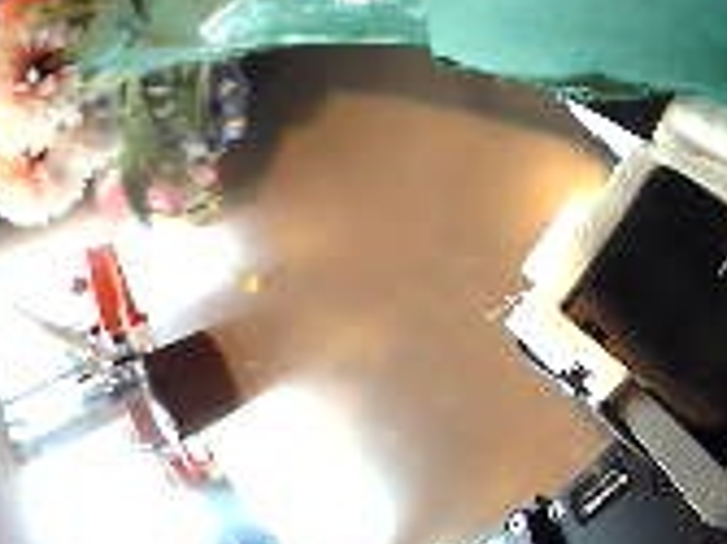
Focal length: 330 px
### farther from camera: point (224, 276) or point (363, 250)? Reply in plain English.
Point (224, 276) lies farther out.

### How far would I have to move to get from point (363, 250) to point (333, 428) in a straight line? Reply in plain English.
Estimated: 16 cm.

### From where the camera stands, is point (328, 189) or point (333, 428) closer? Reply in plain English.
Point (328, 189), I think.

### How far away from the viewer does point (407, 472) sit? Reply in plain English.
The camera is 21 cm from point (407, 472).

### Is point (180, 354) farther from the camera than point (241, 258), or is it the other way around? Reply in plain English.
Farther: point (180, 354)

